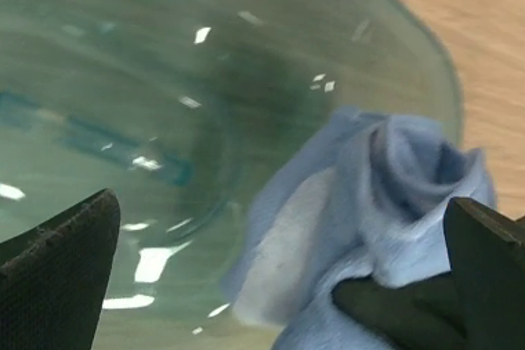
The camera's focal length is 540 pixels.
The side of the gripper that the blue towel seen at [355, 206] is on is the right.
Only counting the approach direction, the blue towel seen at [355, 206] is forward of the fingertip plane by 4cm.
